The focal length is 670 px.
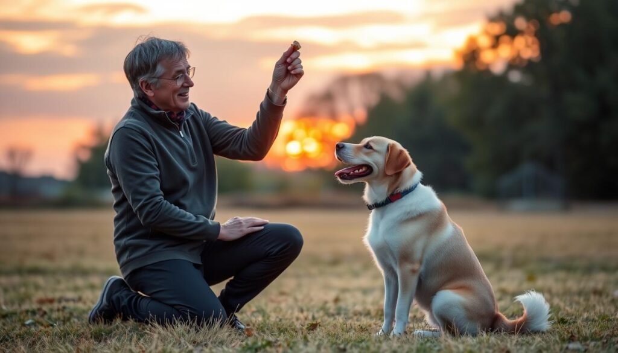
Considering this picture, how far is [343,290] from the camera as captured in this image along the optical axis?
23.6 ft

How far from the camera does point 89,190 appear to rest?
42.6 metres

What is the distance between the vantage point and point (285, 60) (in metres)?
4.30

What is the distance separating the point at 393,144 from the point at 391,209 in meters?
0.42

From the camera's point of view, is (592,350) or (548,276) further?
(548,276)

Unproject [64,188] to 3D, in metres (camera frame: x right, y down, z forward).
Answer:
(-14.00, 0.69, 38.66)

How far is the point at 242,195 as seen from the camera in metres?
41.6

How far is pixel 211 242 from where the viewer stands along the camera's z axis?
451 cm

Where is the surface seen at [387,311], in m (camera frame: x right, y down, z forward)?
(0.48, 0.84, 4.17)

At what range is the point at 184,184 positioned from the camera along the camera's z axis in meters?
4.26

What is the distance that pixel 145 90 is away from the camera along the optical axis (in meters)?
4.22

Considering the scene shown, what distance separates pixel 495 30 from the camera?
3697cm

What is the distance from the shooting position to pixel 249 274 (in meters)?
4.48

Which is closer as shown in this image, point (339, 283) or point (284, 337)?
point (284, 337)

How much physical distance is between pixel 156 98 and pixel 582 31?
37018 millimetres

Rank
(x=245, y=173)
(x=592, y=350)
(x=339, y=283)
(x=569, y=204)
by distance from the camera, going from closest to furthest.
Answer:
(x=592, y=350) < (x=339, y=283) < (x=569, y=204) < (x=245, y=173)

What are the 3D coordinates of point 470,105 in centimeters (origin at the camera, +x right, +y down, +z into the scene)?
(929, -406, 3878)

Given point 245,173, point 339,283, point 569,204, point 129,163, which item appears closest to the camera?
point 129,163

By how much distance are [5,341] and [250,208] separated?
29.9 m

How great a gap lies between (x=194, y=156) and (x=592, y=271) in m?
6.63

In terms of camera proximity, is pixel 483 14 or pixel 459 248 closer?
pixel 459 248

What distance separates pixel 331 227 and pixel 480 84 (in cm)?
2158

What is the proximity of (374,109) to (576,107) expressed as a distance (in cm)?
1690
